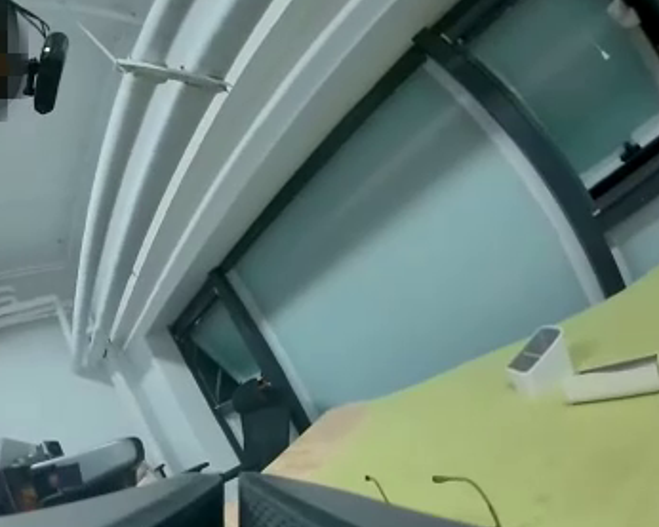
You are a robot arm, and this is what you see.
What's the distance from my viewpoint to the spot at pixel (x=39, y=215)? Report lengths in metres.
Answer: 1.73 m
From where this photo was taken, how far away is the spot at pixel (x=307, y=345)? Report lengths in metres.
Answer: 1.63 m
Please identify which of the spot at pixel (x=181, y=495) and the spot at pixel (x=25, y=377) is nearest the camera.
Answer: The spot at pixel (x=181, y=495)
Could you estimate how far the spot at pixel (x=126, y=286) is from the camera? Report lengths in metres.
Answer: 1.57 m
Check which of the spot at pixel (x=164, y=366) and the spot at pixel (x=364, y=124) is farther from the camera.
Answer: The spot at pixel (x=164, y=366)
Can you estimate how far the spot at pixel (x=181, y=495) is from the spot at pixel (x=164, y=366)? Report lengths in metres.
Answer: 2.46 m
